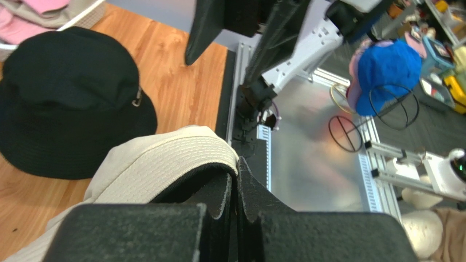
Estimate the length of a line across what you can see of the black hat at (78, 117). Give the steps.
Actual size ≈ 23.4 cm
Opposite edges: (78, 27), (78, 178)
Apparent size = 178 − 27 = 151 px
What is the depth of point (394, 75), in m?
0.707
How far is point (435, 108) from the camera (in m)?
3.040
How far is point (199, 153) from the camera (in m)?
0.127
